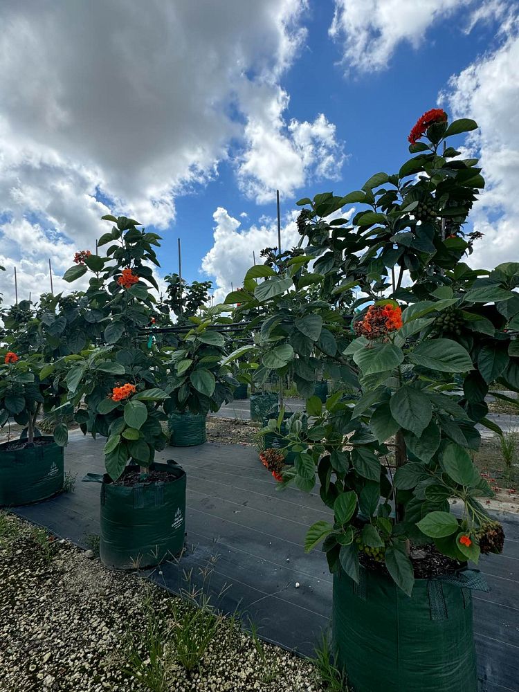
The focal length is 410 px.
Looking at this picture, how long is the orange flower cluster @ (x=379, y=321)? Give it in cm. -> Roughly 12 cm.
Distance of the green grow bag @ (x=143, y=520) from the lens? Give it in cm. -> Roughly 204 cm.
